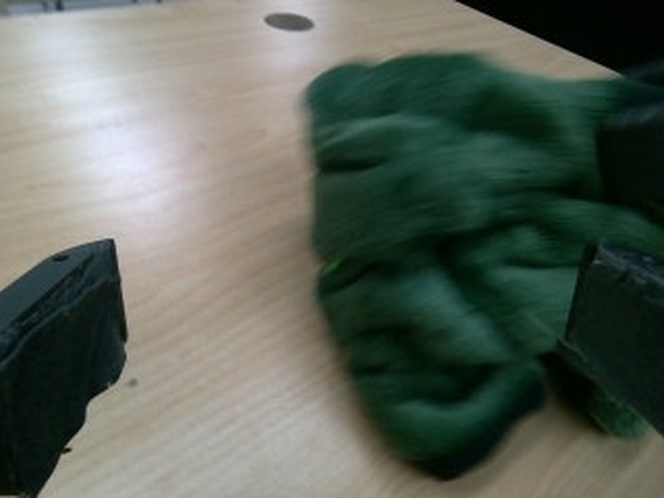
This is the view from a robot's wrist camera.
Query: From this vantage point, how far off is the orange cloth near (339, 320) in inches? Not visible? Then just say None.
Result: None
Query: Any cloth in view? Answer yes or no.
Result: yes
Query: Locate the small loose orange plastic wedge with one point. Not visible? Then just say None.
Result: None
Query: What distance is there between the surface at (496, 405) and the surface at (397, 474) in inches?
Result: ~1.6 in
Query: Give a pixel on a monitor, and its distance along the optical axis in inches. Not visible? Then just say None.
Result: None
